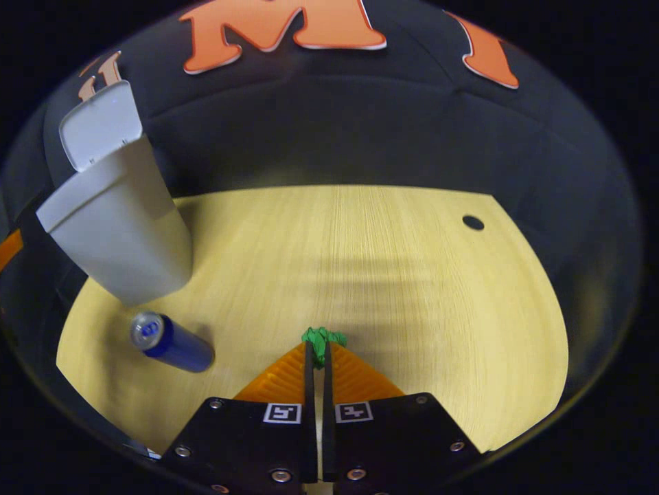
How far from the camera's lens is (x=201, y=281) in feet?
0.86

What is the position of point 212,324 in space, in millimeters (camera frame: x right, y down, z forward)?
(-134, 102, 214)

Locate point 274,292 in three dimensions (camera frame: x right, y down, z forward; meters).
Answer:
(-0.064, 0.060, 0.248)

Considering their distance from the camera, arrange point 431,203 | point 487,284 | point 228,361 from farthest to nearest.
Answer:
point 431,203, point 487,284, point 228,361

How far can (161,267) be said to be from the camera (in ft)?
0.70

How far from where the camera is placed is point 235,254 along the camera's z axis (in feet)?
0.97

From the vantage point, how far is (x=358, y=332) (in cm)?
20.8

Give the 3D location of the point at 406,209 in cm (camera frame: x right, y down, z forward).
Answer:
(13.2, -7.4, 35.8)

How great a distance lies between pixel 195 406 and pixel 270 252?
244 millimetres

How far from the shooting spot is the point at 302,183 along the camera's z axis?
416 mm

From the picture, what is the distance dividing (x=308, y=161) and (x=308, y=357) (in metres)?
0.36

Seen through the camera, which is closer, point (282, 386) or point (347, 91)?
point (282, 386)

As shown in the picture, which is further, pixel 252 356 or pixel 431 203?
pixel 431 203

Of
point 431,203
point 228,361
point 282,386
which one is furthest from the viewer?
point 431,203

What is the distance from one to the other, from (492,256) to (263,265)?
1.121 feet

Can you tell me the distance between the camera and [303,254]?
29.1 cm

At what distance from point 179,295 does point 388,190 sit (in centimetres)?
40.7

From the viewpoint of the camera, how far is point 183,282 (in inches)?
9.92

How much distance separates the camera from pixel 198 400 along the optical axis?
14.3 centimetres

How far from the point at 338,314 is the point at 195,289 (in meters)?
0.19

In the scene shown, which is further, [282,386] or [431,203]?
[431,203]

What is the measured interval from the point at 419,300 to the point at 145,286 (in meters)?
0.34

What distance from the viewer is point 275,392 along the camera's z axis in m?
0.08
